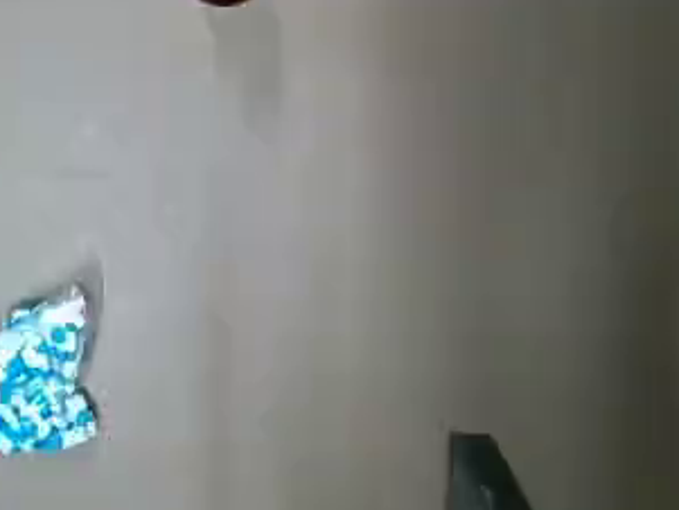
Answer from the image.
**Question:** I want to know how far point (567, 506) is from the little blue-and-white bag @ (39, 377).
**Answer:** roughly 38.9 cm

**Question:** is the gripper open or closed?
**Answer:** can't really tell, since there's not enough of the gripper in view.

**Question:** What's the z-distance of the little blue-and-white bag @ (39, 377) from the camera?
**Answer:** roughly 59.8 cm

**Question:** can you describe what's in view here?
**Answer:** a mostly bare, greyish surface that gets darker toward the right. there's a blue and white patterned item at the left edge, a bit of something dark red at the top, and a dark tapered piece poking in from the bottom.

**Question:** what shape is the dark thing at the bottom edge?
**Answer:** a tapered wedge

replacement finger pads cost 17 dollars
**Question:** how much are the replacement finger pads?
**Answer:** they cost 17 dollars.

